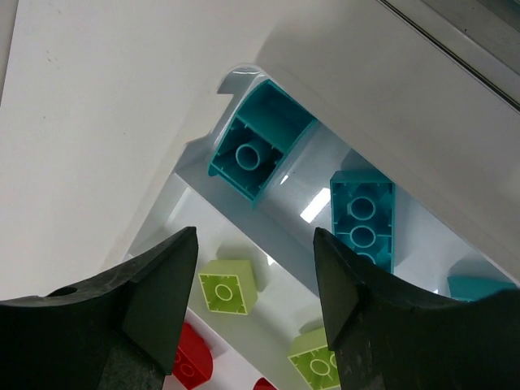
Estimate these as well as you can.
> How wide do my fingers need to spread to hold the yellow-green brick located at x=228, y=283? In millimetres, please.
About 37 mm.
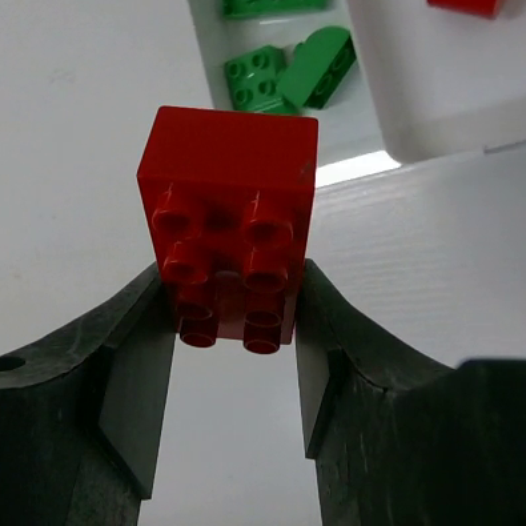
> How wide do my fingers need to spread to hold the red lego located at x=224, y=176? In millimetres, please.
About 30 mm.
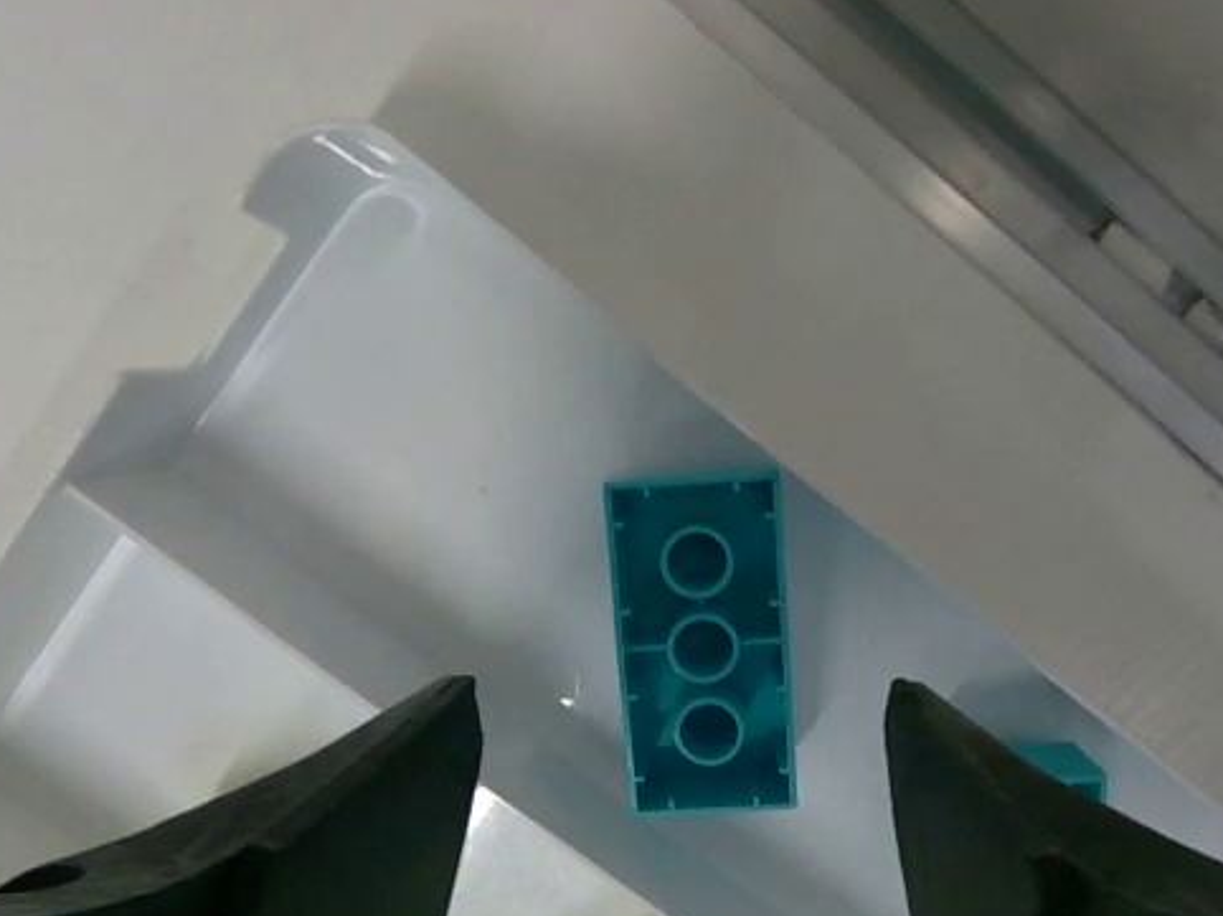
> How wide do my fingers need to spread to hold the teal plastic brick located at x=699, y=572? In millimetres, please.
About 31 mm.
